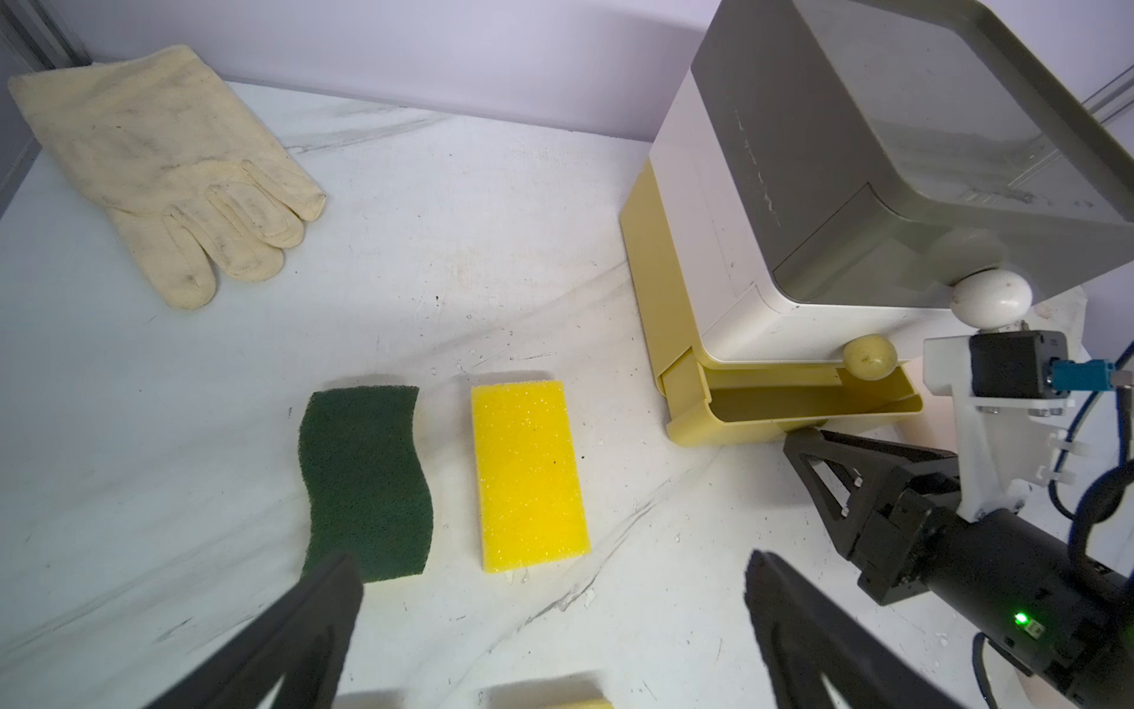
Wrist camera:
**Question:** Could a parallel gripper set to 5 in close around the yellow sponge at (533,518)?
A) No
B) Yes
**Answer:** B

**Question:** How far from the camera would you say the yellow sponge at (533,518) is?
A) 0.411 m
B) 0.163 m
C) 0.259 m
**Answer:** C

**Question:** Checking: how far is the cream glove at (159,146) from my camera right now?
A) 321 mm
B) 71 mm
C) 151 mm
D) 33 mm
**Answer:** A

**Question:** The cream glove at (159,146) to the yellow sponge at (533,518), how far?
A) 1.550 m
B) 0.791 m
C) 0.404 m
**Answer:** C

